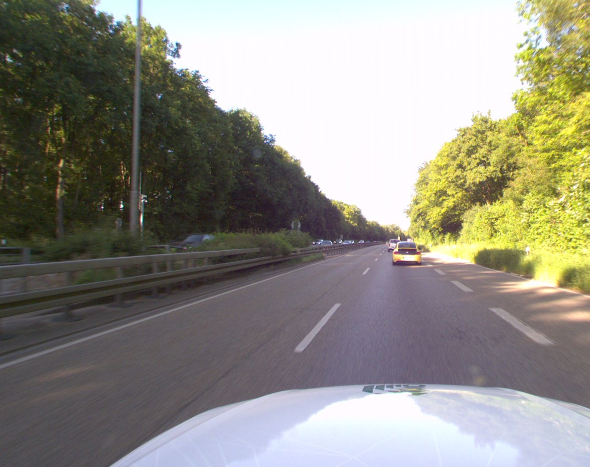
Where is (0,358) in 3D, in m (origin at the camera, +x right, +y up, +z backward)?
(-3.70, -1.63, -6.15)

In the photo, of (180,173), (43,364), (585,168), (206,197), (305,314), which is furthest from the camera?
(206,197)

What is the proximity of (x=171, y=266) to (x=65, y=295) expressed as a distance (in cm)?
467

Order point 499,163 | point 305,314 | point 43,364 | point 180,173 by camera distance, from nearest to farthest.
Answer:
1. point 43,364
2. point 305,314
3. point 499,163
4. point 180,173

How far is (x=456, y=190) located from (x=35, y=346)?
46.1 meters

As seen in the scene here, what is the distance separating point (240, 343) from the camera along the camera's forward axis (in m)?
6.12

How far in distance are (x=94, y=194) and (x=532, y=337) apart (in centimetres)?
4058

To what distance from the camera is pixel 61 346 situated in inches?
264

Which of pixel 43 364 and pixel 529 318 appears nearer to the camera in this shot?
pixel 43 364

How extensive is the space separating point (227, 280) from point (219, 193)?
4018cm

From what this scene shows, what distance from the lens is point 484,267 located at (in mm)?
20183

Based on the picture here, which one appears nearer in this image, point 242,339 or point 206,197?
point 242,339

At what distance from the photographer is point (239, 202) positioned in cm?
5921

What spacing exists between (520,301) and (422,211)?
173ft

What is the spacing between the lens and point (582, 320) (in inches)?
240

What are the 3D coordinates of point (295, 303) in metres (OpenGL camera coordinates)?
(0.12, -1.65, -9.45)

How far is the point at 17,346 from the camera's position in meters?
6.67

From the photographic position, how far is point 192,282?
12.8m

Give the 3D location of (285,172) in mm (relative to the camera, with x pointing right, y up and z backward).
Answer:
(-794, 9550, -64081)

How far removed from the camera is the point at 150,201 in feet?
142

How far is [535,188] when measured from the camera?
21.0 meters

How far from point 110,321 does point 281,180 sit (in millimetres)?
56006
